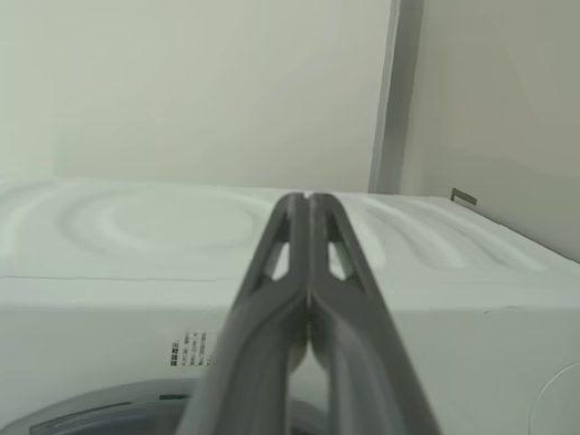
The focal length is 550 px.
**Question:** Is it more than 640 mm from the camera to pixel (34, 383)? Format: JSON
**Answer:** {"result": false}

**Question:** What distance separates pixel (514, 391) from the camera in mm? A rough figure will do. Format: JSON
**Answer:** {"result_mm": 484}

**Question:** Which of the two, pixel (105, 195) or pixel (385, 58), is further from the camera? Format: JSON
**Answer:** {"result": "pixel (385, 58)"}

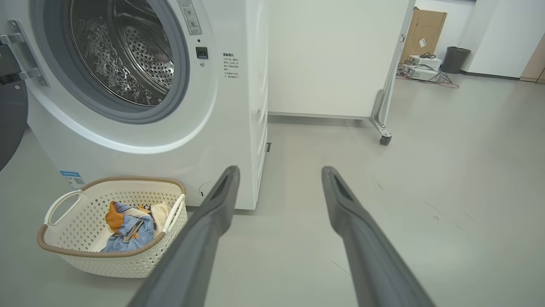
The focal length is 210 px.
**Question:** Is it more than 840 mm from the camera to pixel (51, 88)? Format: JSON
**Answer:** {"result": false}

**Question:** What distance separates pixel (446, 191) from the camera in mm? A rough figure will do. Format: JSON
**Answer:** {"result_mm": 773}

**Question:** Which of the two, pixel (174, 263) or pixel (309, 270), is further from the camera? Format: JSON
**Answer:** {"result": "pixel (309, 270)"}

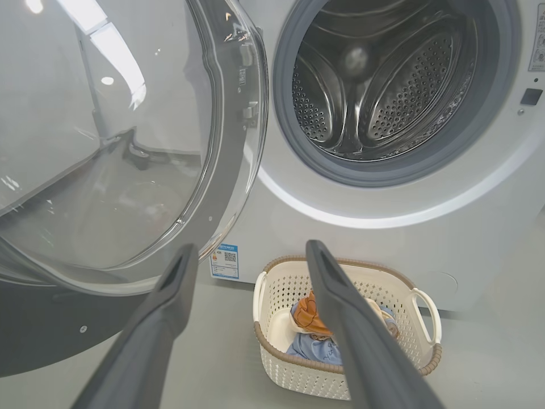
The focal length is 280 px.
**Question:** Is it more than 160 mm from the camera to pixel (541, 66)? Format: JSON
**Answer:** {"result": true}

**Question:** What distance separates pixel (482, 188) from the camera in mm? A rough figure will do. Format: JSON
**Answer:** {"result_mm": 484}

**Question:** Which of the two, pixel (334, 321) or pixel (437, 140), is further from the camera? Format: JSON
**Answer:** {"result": "pixel (437, 140)"}

